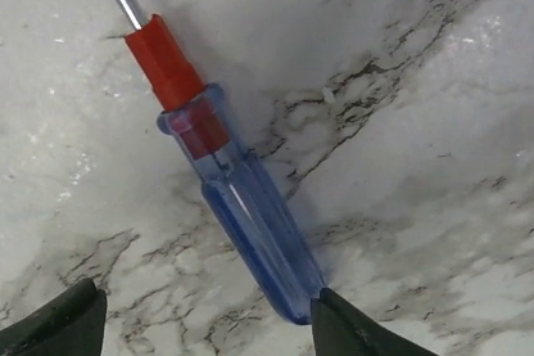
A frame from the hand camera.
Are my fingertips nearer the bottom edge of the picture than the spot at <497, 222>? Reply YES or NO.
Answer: YES
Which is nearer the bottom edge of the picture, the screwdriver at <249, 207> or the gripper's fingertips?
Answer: the gripper's fingertips
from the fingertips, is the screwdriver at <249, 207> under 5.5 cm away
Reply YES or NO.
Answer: YES
